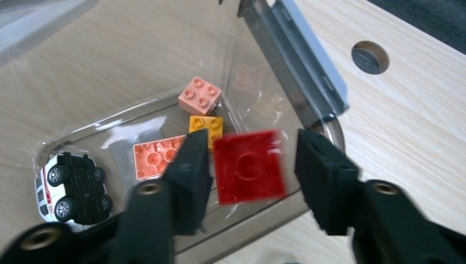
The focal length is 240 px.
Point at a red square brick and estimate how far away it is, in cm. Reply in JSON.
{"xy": [247, 167], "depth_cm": 9.7}
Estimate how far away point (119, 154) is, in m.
0.234
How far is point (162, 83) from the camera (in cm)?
26.4
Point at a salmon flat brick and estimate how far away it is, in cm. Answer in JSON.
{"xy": [154, 157], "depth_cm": 21.3}
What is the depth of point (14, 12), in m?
0.267
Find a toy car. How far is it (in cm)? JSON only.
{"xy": [70, 187], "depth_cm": 18.4}
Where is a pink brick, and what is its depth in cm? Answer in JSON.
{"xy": [199, 96], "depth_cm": 23.8}
